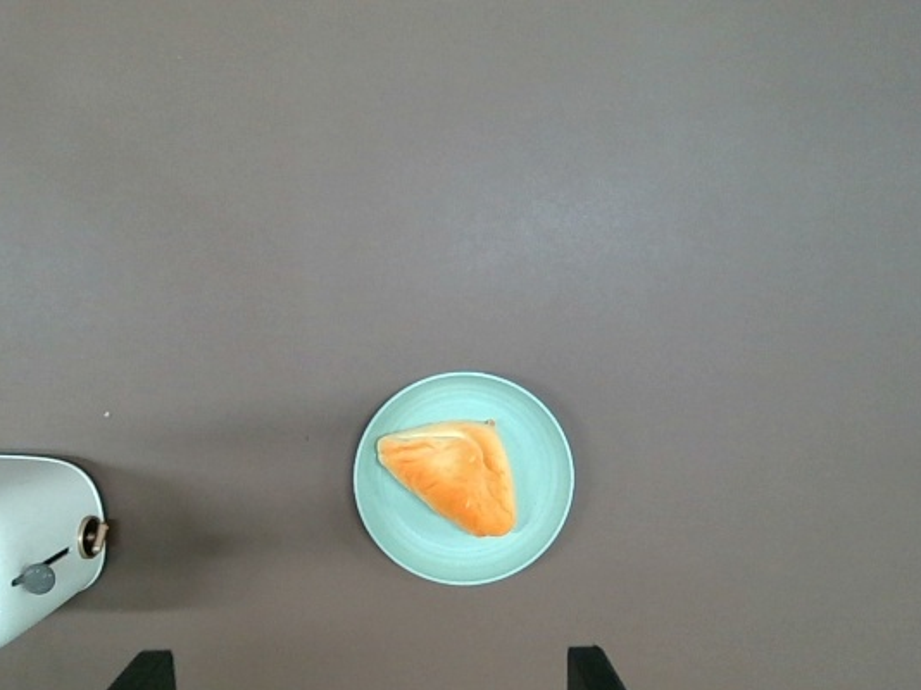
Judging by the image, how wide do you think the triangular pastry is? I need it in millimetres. 91 mm
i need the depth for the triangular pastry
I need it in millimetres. 586 mm
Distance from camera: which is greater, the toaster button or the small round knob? the small round knob
